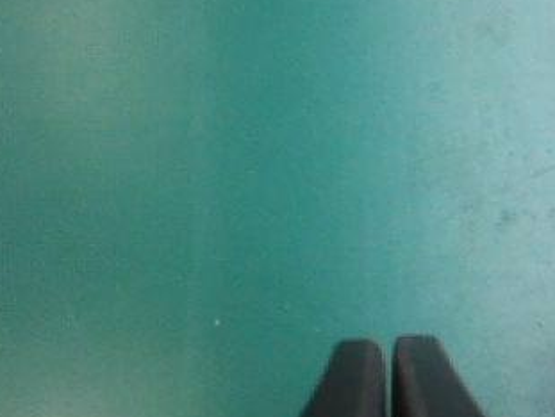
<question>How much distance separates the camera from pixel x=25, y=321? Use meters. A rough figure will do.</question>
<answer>In camera coordinates, pixel x=25, y=321 has a depth of 0.35 m.</answer>
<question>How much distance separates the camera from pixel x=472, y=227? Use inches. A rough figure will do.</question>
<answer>Relative to the camera, pixel x=472, y=227 sits at a depth of 13 in.</answer>
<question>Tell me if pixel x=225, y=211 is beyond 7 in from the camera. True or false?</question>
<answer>True</answer>
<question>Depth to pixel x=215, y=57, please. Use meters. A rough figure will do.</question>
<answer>Pixel x=215, y=57 has a depth from the camera of 0.36 m.</answer>
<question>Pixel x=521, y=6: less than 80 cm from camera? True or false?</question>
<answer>True</answer>
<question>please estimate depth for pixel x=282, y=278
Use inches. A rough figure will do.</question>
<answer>Pixel x=282, y=278 appears at a camera distance of 13 in.</answer>
